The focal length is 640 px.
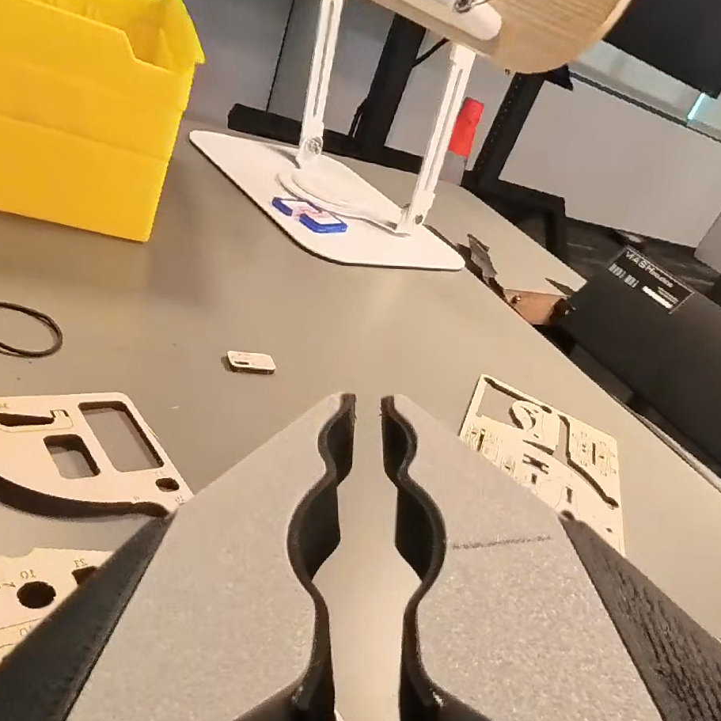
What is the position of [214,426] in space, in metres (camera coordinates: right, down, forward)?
(-0.060, 0.031, 0.263)

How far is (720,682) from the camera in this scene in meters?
0.066

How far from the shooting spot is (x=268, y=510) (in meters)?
0.096

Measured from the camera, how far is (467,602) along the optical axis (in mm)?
78

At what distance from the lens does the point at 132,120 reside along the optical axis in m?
0.339

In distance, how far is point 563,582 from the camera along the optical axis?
8.1cm

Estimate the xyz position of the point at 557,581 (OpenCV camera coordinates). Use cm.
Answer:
(2.6, 3.1, 8.1)

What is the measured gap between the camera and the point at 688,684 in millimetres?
66

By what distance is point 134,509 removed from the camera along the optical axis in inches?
8.19

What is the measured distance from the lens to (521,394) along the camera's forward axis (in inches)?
15.25

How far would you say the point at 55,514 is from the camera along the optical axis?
19.8 cm
